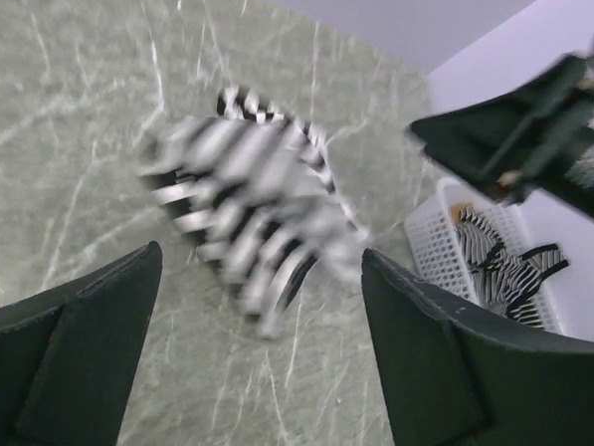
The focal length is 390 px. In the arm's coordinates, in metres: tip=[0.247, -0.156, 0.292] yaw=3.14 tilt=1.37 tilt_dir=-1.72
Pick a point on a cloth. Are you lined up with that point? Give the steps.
Cloth: at (244, 186)
Where the gripper would land if it went straight down: (94, 332)
Gap right in the image ~ 0.121 m
Gap up in the image ~ 0.169 m
Image right, in the arm's axes = (cos(yaw), sin(yaw)) = (cos(3.14), sin(3.14)) = (-1.000, 0.002)
Image up, in the arm's axes = (-sin(yaw), cos(yaw)) = (-0.002, -1.000)
Move = gap right * image right + gap up * image up = 0.121 * (-1.000, 0.002) + 0.169 * (-0.002, -1.000) = (-0.121, -0.169) m
Goal = tip + move = (0.247, -0.156) + (-0.121, -0.169) = (0.126, -0.325) m
Distance to move = sqrt((-0.121)**2 + (-0.169)**2) = 0.208 m
Lined up (within 0.02 m)? 0.208 >= 0.02, so no
